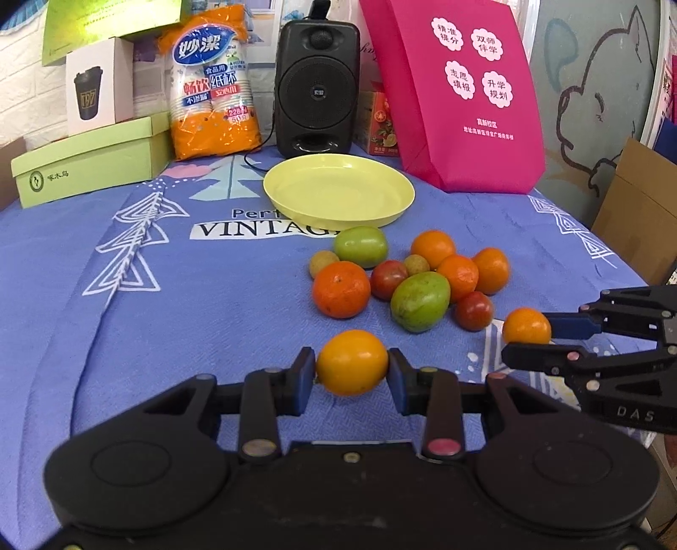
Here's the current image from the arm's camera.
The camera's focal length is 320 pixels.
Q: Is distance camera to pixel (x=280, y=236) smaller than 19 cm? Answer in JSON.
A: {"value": false}
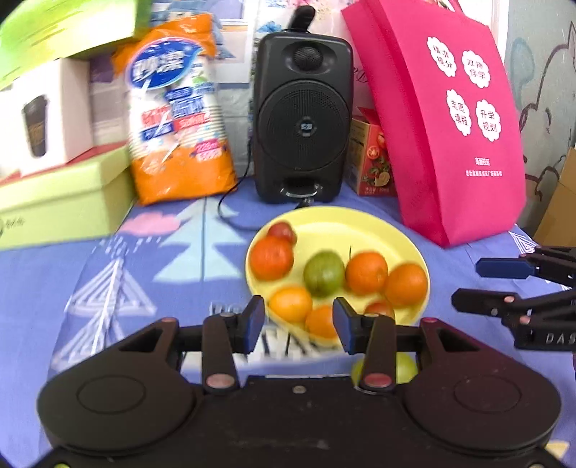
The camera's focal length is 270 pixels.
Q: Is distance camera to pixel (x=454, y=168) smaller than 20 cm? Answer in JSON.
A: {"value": false}
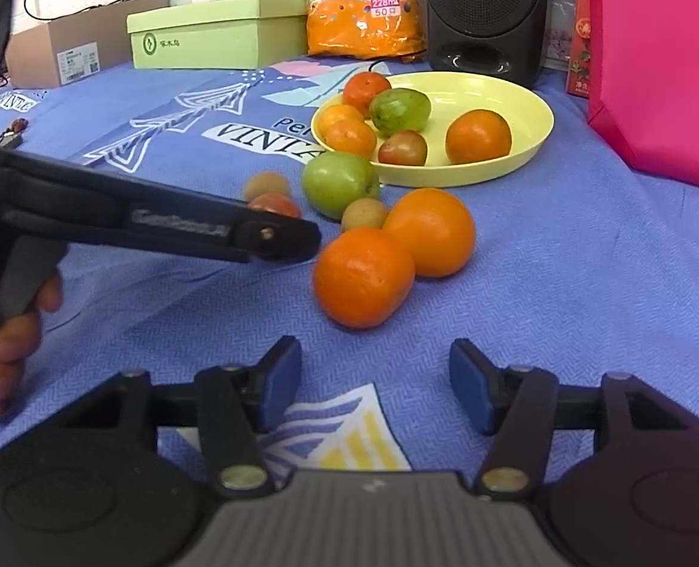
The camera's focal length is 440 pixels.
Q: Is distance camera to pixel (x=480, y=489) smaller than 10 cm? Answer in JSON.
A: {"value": true}
